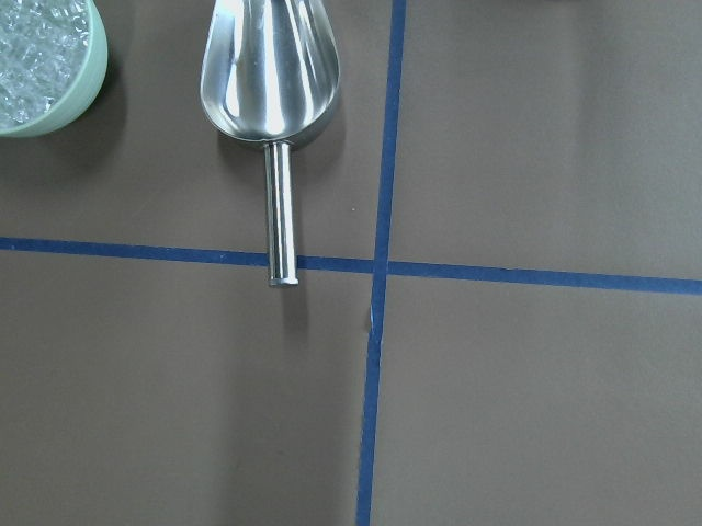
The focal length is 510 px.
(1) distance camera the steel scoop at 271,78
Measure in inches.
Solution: I'd estimate 14.1 in.
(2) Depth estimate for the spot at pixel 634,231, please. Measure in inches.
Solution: It's about 13.8 in away.
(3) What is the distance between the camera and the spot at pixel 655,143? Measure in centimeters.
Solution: Somewhere near 35.4 cm.
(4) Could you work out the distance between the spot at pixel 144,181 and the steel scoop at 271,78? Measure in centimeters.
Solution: Around 12.6 cm.
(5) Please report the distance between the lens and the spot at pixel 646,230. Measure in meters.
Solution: Roughly 0.351 m.
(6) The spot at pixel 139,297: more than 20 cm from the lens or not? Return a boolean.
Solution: True
